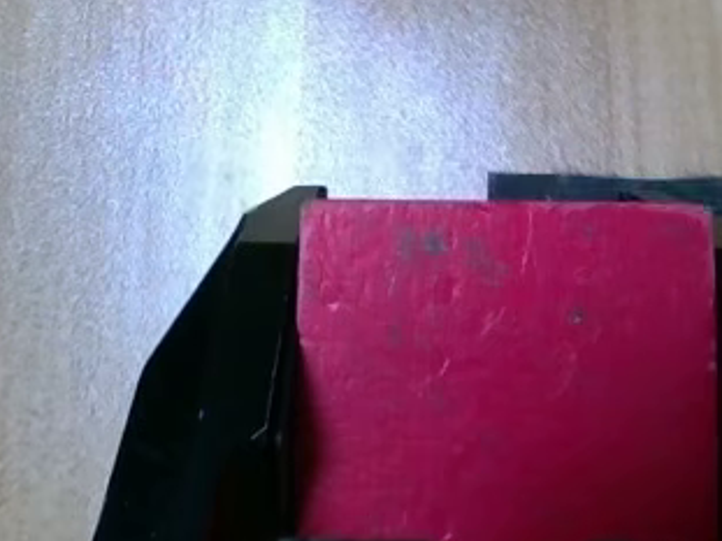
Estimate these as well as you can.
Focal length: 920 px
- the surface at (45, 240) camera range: 15.7 cm.
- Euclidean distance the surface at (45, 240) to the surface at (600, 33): 9.9 cm.
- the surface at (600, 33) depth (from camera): 14.6 cm.
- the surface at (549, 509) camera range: 8.8 cm.
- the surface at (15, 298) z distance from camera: 15.7 cm.
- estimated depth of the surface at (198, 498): 7.6 cm.
